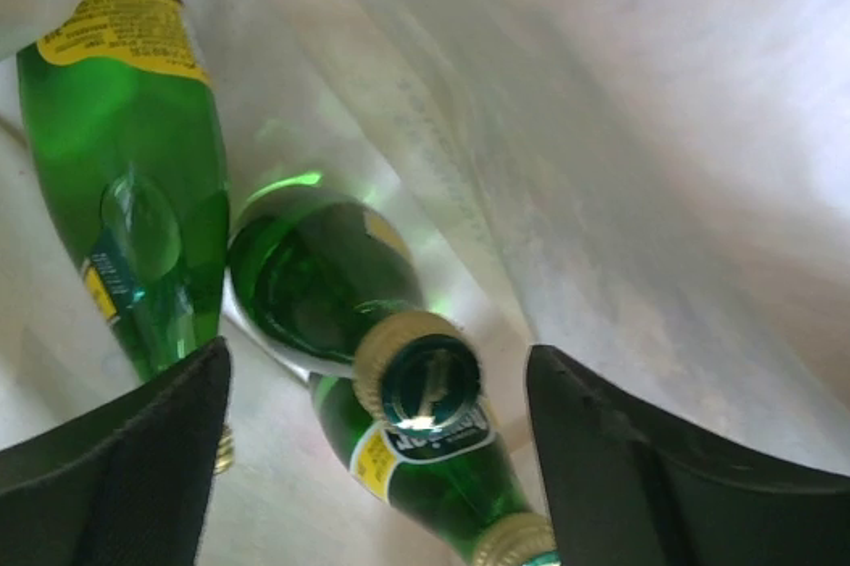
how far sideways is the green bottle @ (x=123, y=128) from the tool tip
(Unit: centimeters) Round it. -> Close to 9 cm to the left.
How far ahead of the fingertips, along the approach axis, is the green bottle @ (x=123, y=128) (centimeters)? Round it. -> Something like 9 cm.
